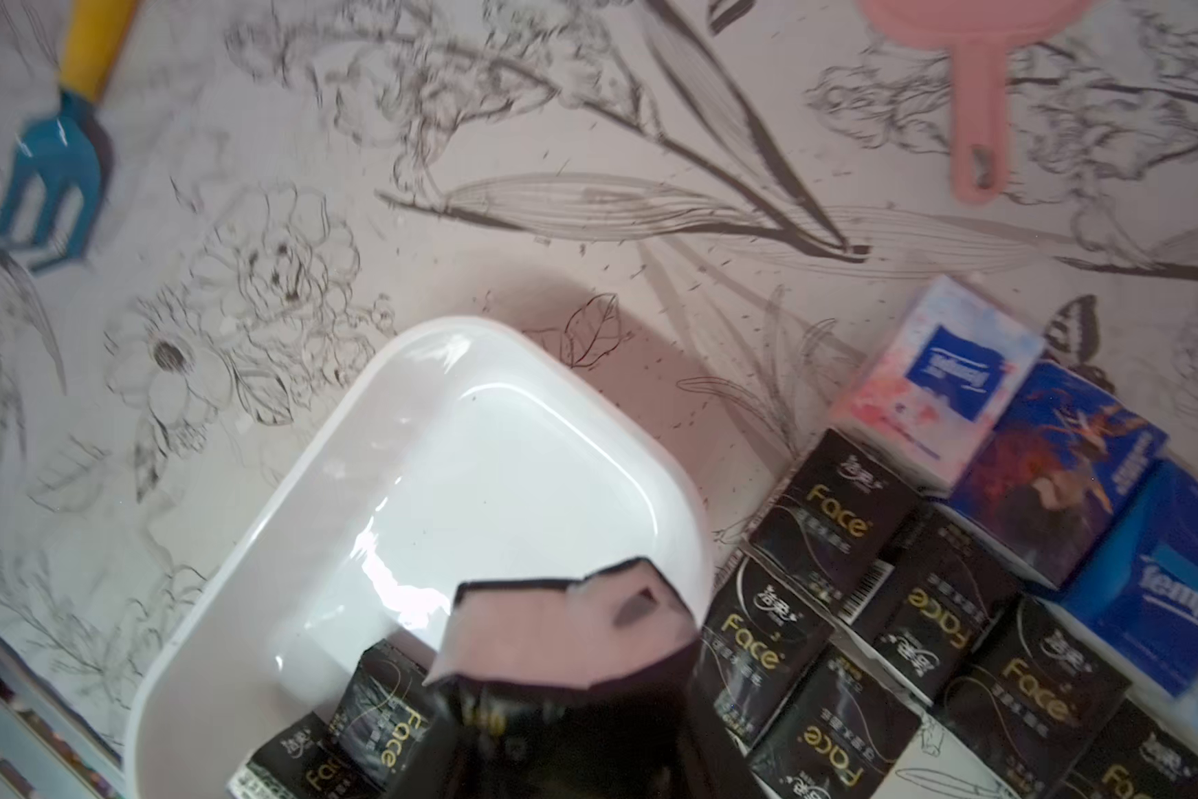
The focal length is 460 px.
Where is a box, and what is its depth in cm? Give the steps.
Location: (1051, 479)
Opposite edges: (1005, 549), (1108, 393)
Apparent size = sqrt((1108 - 1005)^2 + (549 - 393)^2) = 187 px
True size: about 7.4 cm
Distance from the camera = focal length * true size / apparent size = 460 * 7.4 / 187 = 18.2 cm
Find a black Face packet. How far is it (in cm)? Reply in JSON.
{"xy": [763, 631], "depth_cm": 20.5}
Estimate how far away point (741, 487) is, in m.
0.235
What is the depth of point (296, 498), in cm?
20.2
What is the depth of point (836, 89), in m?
0.249
